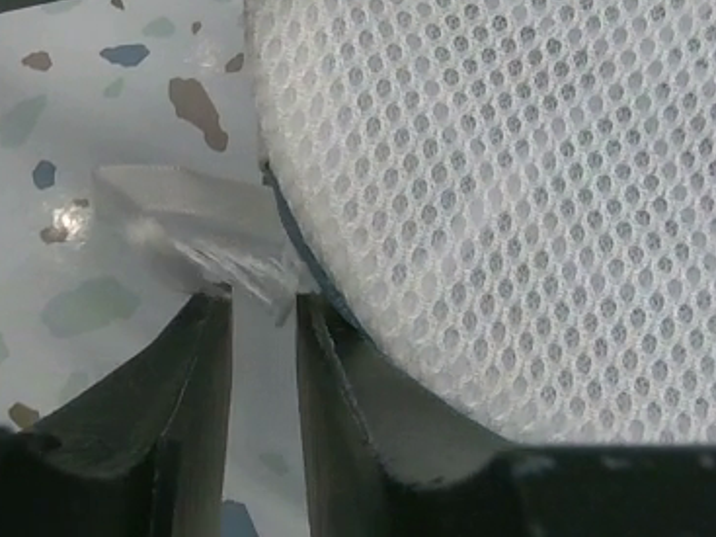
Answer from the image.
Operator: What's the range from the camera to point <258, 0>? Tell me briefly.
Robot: The camera is separated from point <258, 0> by 5 inches.
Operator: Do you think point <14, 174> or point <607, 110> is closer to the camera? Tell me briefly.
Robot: Of point <14, 174> and point <607, 110>, the one in front from the camera's view is point <607, 110>.
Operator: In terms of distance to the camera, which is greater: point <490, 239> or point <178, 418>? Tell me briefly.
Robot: Comparing point <490, 239> with point <178, 418>, the object at greater depth is point <490, 239>.
